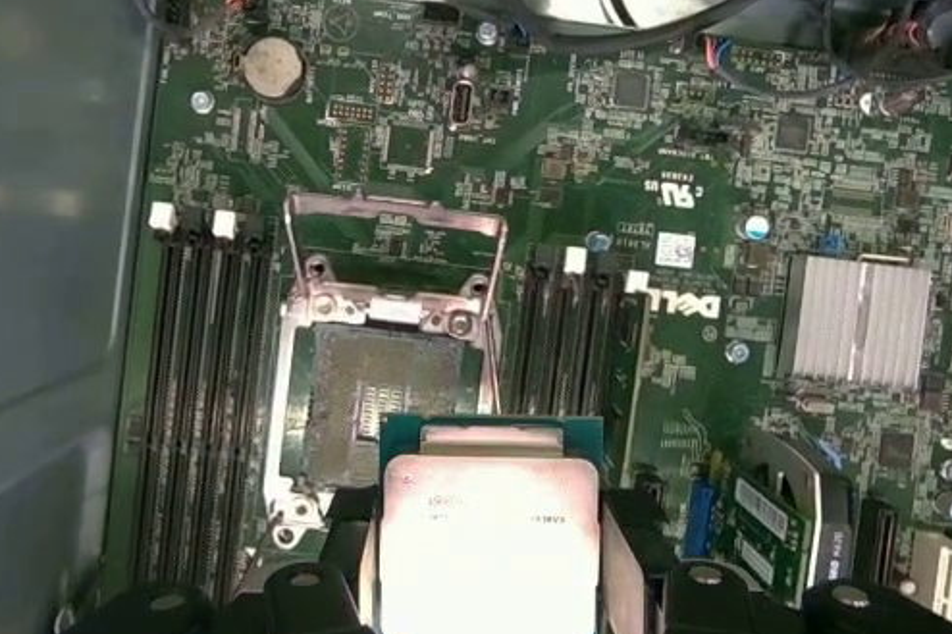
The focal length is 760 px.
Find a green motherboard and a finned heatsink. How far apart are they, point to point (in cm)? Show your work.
Green motherboard: at (739, 180), depth ≈ 26.7 cm
Finned heatsink: at (858, 317), depth ≈ 25.6 cm
Gap across the image ≈ 5.9 cm
Depth gap = 26.7 − 25.6 = 1.1 cm
Distance = √(gap across the image² + depth gap²) = √(5.9² + 1.1²) = 6.0 cm
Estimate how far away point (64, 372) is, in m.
0.23
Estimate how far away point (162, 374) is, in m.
0.26
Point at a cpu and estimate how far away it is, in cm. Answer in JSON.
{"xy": [488, 552], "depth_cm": 14.5}
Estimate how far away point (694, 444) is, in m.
0.27
